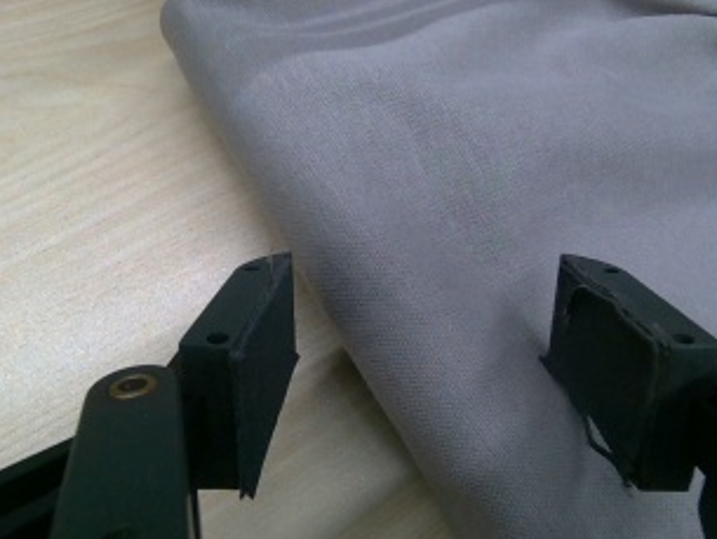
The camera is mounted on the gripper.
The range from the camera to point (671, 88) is 15 centimetres.
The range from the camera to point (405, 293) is 9 centimetres.
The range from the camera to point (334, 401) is 12 centimetres.
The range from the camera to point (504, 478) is 8 centimetres.
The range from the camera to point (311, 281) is 10 centimetres.
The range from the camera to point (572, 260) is 9 centimetres.
